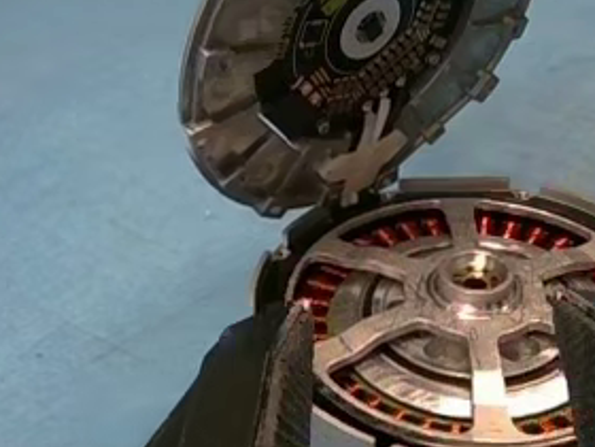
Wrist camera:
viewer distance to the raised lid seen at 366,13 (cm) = 17
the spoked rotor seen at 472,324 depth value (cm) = 17
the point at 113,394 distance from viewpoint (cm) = 20
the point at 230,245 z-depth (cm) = 25
